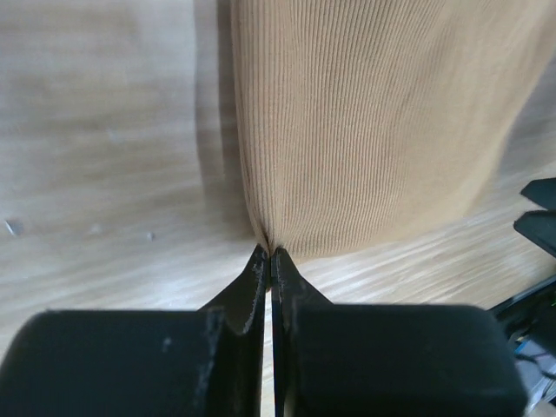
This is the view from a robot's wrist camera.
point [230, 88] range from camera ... 12.6 cm
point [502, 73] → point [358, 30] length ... 10.9 cm
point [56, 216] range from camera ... 11.9 cm
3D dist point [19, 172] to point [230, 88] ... 7.5 cm
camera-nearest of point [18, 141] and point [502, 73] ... point [18, 141]
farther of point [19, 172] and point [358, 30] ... point [358, 30]
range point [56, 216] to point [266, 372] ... 9.0 cm
